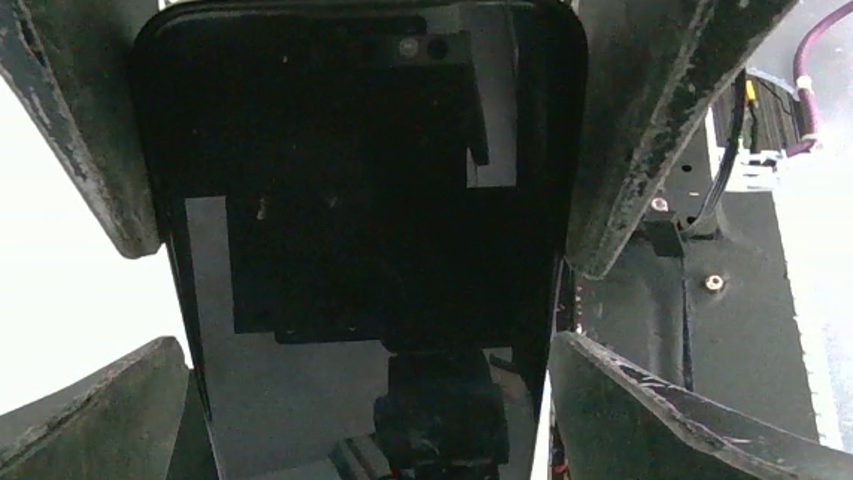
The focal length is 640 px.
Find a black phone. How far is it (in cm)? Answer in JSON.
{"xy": [358, 115], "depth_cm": 10.1}
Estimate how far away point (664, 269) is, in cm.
37.8
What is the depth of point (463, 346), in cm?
12.1
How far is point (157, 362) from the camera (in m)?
0.132
